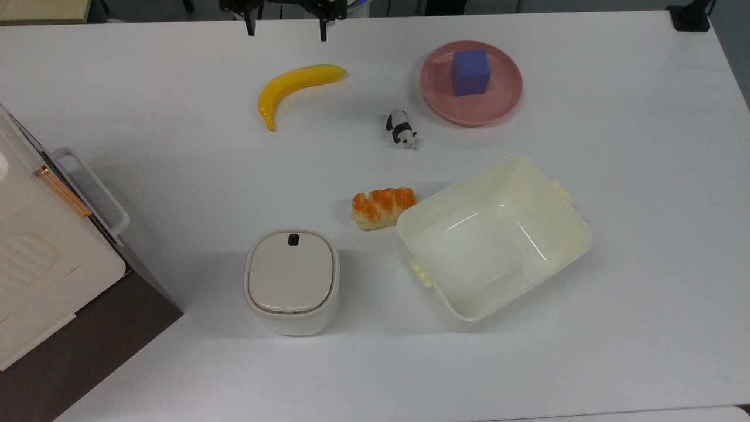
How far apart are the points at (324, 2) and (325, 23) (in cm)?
2.4
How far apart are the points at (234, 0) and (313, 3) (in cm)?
9.7
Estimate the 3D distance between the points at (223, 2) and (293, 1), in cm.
8.6
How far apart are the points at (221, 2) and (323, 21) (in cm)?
12.0
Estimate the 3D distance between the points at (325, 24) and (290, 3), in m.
0.054
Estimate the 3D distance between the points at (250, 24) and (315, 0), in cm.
9.5
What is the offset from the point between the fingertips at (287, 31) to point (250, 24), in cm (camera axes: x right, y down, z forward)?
-4.3, 0.0, -2.3
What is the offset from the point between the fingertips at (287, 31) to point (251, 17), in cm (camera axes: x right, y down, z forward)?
-4.2, -0.9, -2.3
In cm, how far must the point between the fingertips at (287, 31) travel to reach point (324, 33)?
5.0
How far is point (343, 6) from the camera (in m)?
0.611
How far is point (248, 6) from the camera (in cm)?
61.6
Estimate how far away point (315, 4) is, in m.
0.610
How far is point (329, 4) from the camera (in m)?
0.630
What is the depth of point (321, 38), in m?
0.666
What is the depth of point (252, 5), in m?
0.608
